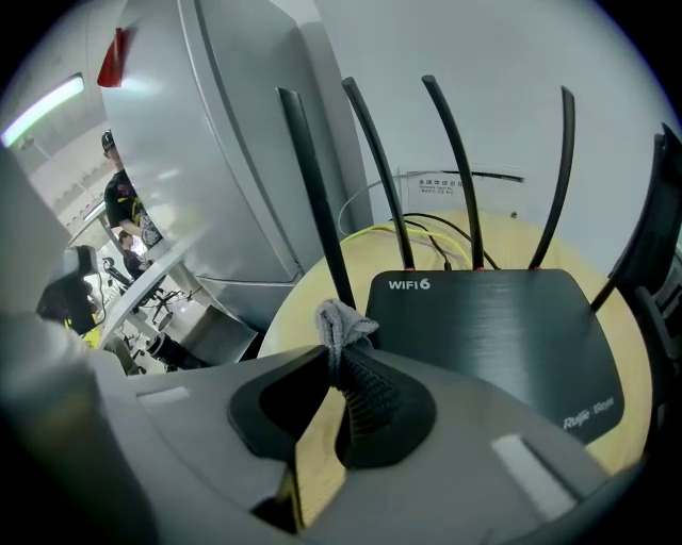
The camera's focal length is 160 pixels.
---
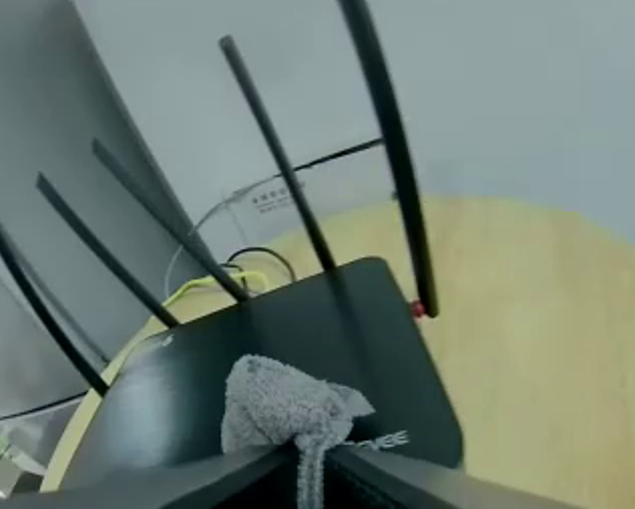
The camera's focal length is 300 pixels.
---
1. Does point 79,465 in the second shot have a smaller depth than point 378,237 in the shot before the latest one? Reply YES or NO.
YES
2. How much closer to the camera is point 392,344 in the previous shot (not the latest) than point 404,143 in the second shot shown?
3.8 centimeters
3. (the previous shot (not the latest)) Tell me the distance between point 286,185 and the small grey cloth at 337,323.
31.0 centimeters
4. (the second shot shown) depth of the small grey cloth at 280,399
10.0 centimeters
